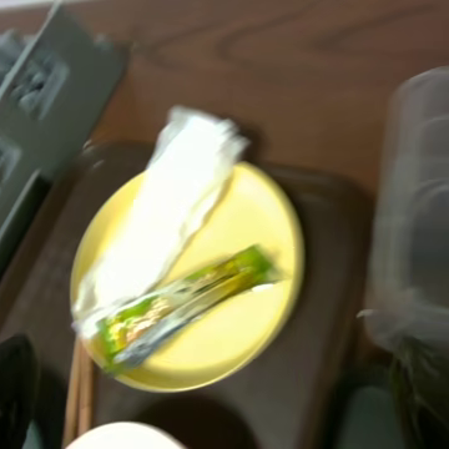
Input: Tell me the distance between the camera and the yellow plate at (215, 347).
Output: 28.9 centimeters
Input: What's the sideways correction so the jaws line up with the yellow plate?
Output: 0.3 centimeters right
